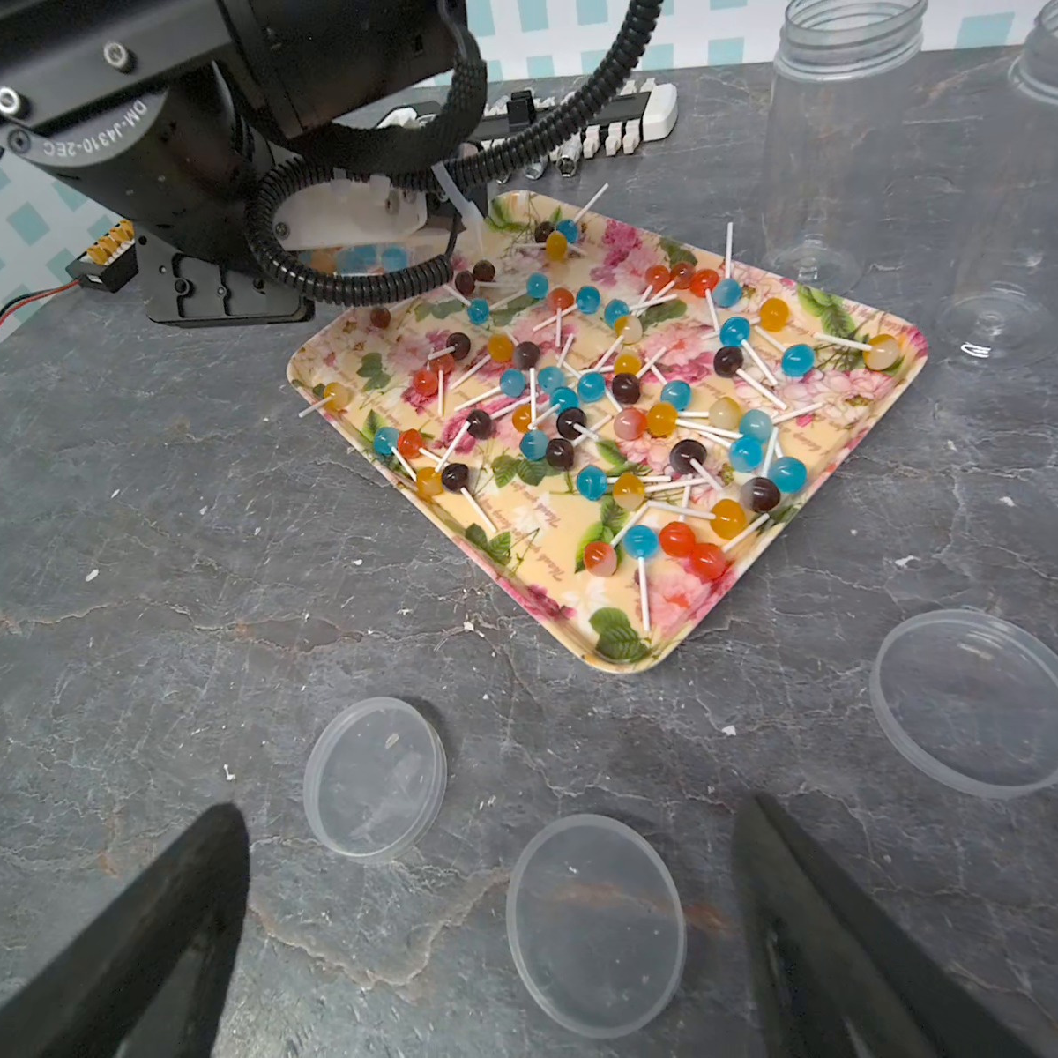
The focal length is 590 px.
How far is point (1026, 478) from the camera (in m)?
0.236
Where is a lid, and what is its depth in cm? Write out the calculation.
Location: (593, 894)
Edge pixels: (510, 948), (680, 903)
Size in the image = √((680 - 510)² + (948 - 903)²) = 176 px
Actual size ≈ 5.7 cm
Distance from the camera = focal length · actual size / size in the image = 590 · 5.7 / 176 = 19.1 cm
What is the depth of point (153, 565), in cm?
34.0
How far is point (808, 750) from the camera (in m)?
0.204
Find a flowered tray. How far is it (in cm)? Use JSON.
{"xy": [358, 354], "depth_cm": 39.4}
